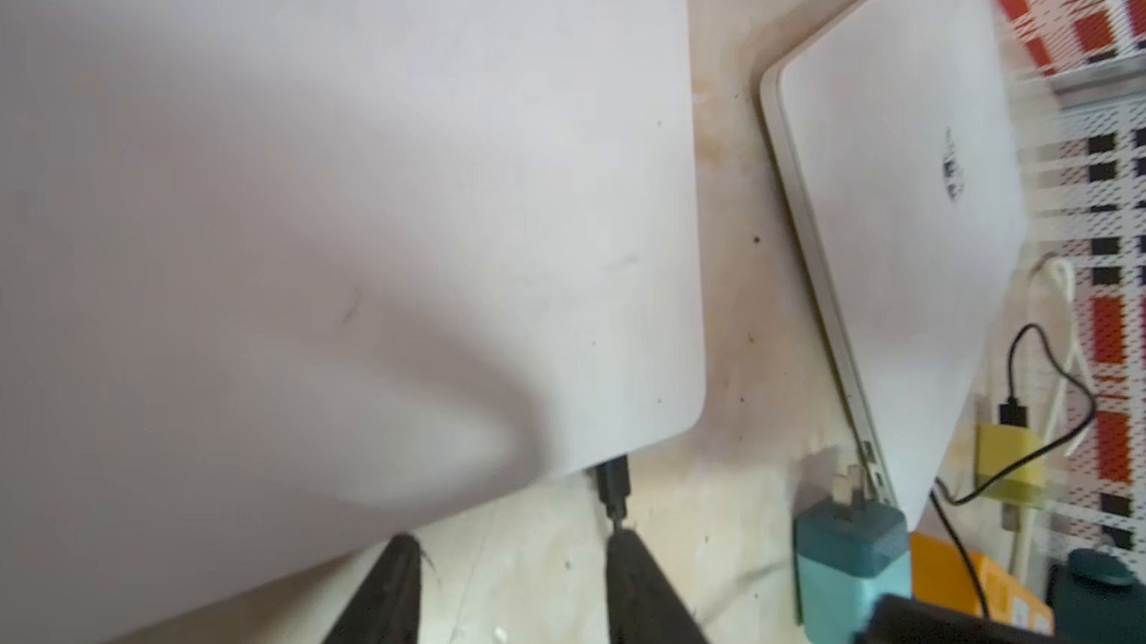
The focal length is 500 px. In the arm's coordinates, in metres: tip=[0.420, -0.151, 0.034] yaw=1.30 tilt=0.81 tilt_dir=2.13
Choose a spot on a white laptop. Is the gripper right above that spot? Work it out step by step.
White laptop: at (885, 99)
Where the gripper would land: (453, 522)
Error right in the picture ~ 0.208 m
Error up in the picture ~ 0.136 m
Picture right, in the arm's axes = (cos(yaw), sin(yaw)) = (cos(1.30), sin(1.30)) = (0.267, 0.964)
Picture up, in the arm's axes = (-sin(yaw), cos(yaw)) = (-0.964, 0.267)
Move = error right * picture right + error up * picture up = 0.208 * (0.267, 0.964) + 0.136 * (-0.964, 0.267) = (-0.076, 0.237) m
Target = tip + move = (0.420, -0.151) + (-0.076, 0.237) = (0.344, 0.086) m
Length of the move = sqrt((-0.076)**2 + 0.237**2) = 0.249 m
Lined up (within 0.02 m)? 0.249 >= 0.02, so no
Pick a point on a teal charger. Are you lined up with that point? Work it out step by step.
Teal charger: at (851, 538)
Where the gripper would land: (453, 522)
Error right in the picture ~ 0.154 m
Error up in the picture ~ -0.031 m
Picture right, in the arm's axes = (cos(yaw), sin(yaw)) = (cos(1.30), sin(1.30)) = (0.267, 0.964)
Picture up, in the arm's axes = (-sin(yaw), cos(yaw)) = (-0.964, 0.267)
Move = error right * picture right + error up * picture up = 0.154 * (0.267, 0.964) + (-0.031) * (-0.964, 0.267) = (0.071, 0.140) m
Target = tip + move = (0.420, -0.151) + (0.071, 0.140) = (0.491, -0.011) m
Length of the move = sqrt(0.071**2 + 0.140**2) = 0.157 m
Lined up (within 0.02 m)? 0.157 >= 0.02, so no
